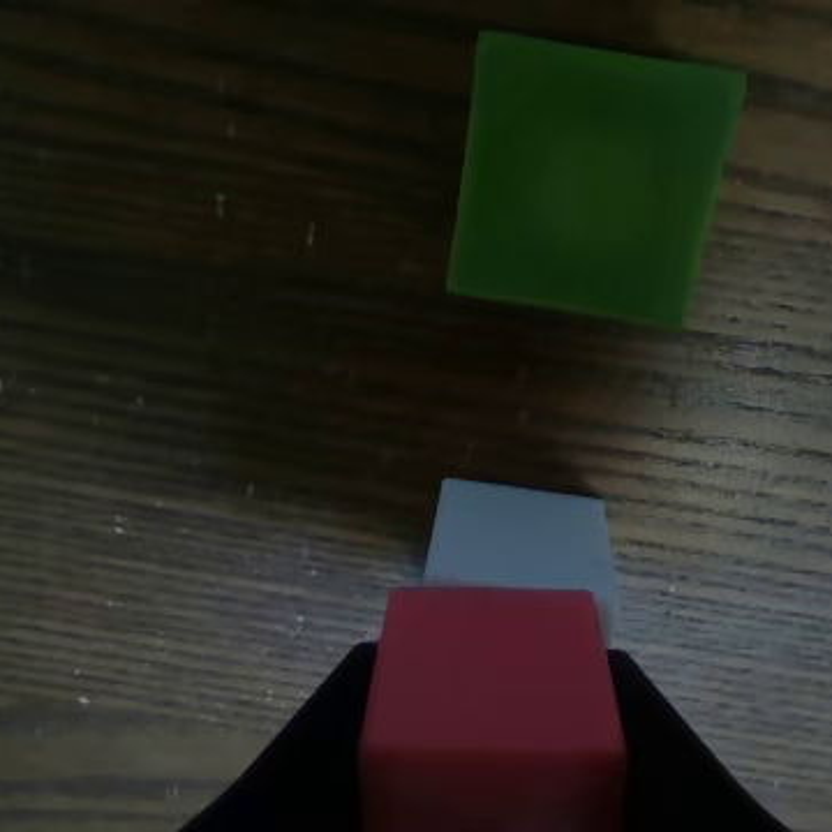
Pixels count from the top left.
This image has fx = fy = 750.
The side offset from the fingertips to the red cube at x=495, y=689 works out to 0.2 centimetres to the right.
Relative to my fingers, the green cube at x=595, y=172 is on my right.
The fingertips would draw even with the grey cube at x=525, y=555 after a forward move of 1.6 centimetres.
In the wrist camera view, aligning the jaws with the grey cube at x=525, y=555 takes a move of 0.5 centimetres to the right and 1.0 centimetres up.
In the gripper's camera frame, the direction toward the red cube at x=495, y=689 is up.
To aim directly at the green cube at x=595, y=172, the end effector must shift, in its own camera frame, up.
